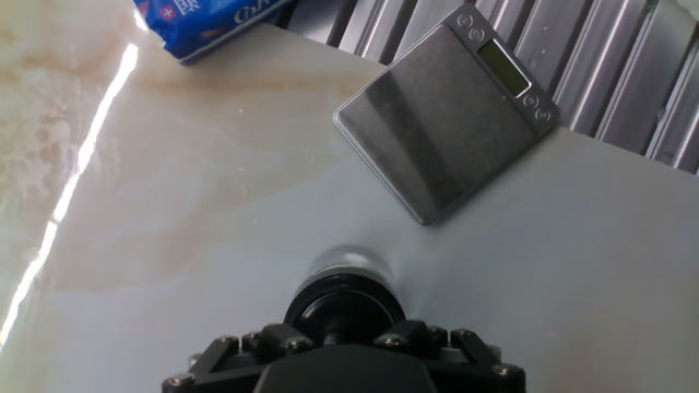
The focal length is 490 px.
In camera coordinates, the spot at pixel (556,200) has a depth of 358 mm.
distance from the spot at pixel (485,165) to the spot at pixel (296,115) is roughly 139 mm
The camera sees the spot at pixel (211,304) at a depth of 362 mm.
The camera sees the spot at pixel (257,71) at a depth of 359 mm.
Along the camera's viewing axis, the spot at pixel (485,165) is 344 mm out.
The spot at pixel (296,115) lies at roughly 359 mm from the camera.
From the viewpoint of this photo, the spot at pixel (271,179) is 360 mm away.
